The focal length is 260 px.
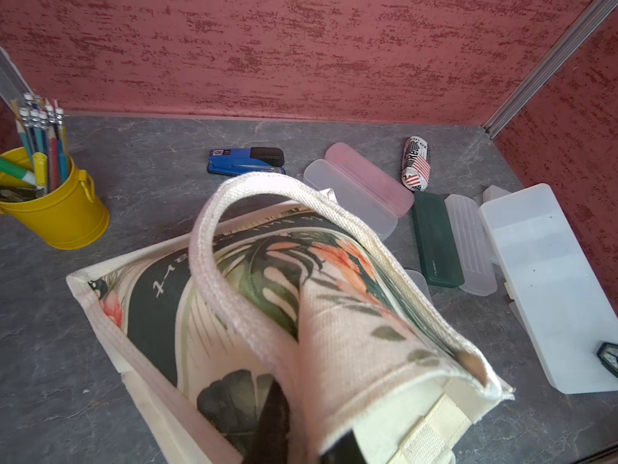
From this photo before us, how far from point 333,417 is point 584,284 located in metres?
0.34

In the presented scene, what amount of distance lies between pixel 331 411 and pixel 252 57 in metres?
0.61

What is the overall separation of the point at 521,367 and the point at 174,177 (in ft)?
2.32

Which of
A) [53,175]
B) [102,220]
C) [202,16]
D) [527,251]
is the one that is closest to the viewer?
[527,251]

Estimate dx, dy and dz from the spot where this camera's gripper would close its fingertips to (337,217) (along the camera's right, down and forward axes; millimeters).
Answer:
(22, -59, 81)

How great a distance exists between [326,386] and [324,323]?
20 millimetres

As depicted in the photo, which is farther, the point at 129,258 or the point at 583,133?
the point at 583,133

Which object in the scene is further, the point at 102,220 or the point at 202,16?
the point at 202,16

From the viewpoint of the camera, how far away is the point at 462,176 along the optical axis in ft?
2.23

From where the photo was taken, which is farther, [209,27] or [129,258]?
[209,27]

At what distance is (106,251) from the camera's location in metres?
0.41

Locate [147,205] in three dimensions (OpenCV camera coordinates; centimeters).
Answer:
(-29.1, -4.5, 45.9)

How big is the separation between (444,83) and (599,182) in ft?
1.37

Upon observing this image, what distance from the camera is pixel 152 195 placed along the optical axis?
470 millimetres

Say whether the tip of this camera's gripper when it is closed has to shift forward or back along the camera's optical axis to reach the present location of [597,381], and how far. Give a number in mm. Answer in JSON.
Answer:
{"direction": "forward", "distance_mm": 167}

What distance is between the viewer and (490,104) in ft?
2.55

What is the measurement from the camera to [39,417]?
0.30 meters

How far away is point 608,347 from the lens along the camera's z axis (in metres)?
0.26

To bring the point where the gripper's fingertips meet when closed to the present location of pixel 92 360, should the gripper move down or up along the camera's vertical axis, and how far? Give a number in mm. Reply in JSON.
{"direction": "down", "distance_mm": 110}

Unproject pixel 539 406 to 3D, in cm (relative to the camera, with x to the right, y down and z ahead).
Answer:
(37.6, 26.7, 43.6)

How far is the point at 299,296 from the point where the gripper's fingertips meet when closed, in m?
0.03

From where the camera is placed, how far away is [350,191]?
0.55 metres

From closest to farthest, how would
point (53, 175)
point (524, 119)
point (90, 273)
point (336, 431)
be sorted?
point (336, 431) → point (90, 273) → point (53, 175) → point (524, 119)

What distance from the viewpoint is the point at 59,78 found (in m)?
0.49

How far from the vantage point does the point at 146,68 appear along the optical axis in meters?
0.51

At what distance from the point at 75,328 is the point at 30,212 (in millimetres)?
154

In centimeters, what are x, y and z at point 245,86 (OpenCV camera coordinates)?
(-14.3, -30.8, 58.1)
